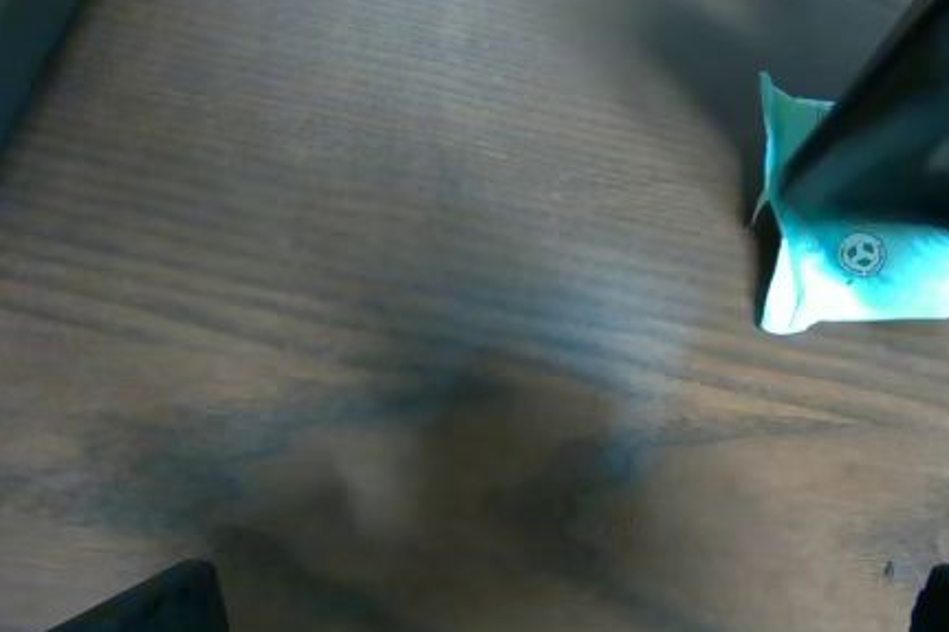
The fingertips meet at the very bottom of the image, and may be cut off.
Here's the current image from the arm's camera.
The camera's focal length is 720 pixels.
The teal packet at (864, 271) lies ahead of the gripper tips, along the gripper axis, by 12.7 centimeters.
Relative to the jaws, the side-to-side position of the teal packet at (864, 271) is 8.8 centimeters to the right.
